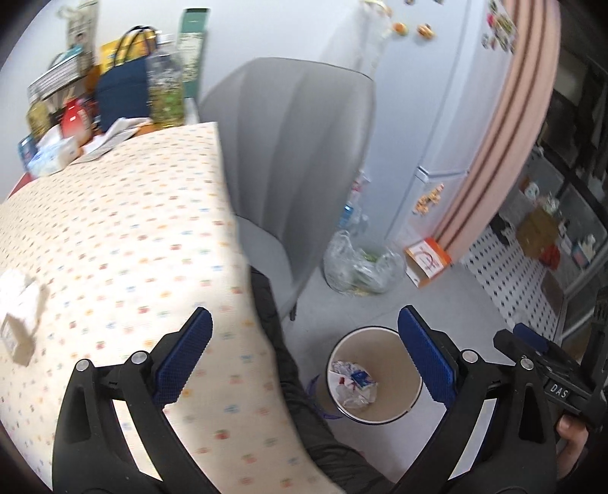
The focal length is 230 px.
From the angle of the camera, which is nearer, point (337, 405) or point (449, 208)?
point (337, 405)

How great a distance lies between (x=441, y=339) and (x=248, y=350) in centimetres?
13.8

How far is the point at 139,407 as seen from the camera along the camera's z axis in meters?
0.040

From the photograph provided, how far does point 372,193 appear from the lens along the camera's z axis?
1.076 m

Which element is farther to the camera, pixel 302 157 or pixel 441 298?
pixel 441 298

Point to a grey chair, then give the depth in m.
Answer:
[296, 151], 0.497 m

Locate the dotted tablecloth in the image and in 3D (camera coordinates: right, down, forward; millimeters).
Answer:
(125, 227), at (-209, -18, 216)

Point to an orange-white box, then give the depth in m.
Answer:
[427,260], 1.132 m

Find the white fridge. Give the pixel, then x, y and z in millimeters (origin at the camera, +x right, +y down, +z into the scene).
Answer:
(436, 113), at (471, -459, 637)

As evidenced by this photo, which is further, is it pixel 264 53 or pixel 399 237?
pixel 399 237

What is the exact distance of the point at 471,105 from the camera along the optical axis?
58.6cm

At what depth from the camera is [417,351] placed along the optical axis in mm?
83

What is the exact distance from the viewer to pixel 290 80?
46.7 centimetres

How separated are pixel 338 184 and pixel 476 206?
1035mm

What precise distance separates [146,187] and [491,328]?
1.634m

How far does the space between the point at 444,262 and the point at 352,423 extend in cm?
96.6

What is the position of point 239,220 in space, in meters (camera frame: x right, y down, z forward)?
(-0.190, -0.066, 0.670)

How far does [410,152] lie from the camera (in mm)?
808

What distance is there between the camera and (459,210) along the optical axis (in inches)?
42.44

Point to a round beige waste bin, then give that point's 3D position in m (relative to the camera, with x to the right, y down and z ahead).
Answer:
(403, 408), at (0.228, 0.376, 0.398)

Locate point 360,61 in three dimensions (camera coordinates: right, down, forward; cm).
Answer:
(26.3, -83.8, 81.5)

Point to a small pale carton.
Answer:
[21, 323]

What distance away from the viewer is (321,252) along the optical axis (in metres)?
0.490
